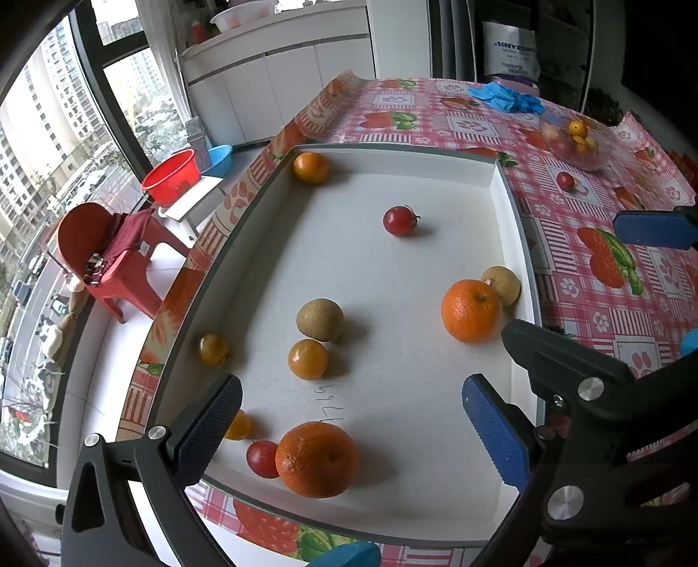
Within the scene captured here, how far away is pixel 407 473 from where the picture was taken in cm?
12.1

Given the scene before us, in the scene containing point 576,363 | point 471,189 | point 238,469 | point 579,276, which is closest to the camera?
point 576,363

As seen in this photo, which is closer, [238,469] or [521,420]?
[521,420]

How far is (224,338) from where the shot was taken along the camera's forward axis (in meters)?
0.177

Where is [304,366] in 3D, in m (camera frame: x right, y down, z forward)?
(-0.026, 0.037, 0.141)

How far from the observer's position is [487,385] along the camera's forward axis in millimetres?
89

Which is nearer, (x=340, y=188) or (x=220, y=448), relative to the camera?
(x=220, y=448)

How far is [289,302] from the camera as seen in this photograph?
186 millimetres

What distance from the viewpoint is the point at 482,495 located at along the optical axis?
106 millimetres

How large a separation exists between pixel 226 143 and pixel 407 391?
1.932 metres

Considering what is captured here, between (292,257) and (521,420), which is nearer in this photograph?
(521,420)

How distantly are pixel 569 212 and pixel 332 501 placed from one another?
33.1 cm

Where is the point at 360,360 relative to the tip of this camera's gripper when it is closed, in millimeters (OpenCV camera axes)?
(6, 2, 28)

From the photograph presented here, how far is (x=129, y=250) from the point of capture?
700 millimetres

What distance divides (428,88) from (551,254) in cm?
49.3

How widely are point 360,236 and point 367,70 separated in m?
1.337

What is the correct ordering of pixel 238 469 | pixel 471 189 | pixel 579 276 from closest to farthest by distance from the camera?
pixel 238 469, pixel 579 276, pixel 471 189

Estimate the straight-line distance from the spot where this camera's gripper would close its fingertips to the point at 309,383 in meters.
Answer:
0.038

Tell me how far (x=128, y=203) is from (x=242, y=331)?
165.3cm

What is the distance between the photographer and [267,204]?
22.3 centimetres

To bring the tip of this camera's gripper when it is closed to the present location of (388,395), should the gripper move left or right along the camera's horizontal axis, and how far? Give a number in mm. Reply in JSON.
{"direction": "right", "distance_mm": 21}

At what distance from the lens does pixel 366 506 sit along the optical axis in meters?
0.113

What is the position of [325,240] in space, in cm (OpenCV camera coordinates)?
(-2.1, -4.7, 21.4)

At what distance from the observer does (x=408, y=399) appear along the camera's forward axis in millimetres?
142

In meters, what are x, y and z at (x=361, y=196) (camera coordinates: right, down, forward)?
(0.009, -0.095, 0.240)

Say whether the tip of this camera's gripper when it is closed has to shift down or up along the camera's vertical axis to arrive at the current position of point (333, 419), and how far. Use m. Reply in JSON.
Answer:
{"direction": "down", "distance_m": 0.034}

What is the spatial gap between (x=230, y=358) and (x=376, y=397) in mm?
100
